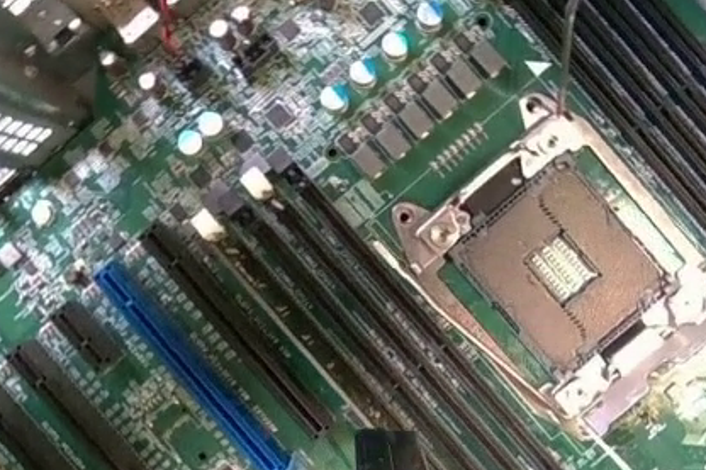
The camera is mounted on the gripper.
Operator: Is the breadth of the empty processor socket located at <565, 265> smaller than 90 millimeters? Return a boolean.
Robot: True
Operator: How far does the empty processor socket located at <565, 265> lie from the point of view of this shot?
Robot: 22.4 centimeters.
